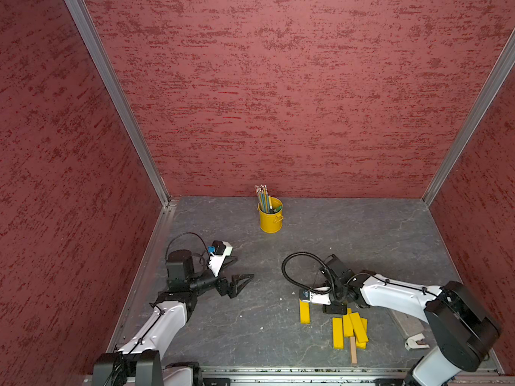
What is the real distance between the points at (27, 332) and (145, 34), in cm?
81.5
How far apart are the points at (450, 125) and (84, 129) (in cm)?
119.3
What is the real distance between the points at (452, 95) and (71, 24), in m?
1.141
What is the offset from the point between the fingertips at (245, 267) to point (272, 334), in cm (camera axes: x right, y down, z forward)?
8.1, 21.7, 3.1
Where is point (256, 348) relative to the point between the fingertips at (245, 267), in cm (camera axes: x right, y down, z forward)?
3.4, 24.7, 0.6
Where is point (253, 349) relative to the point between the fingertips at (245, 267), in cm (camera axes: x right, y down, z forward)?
2.5, 25.1, 0.4
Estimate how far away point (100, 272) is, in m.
0.837
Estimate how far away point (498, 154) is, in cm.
86.7
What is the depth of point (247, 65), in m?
0.828
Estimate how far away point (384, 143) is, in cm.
104.2
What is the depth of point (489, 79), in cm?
85.8
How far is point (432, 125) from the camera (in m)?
0.991
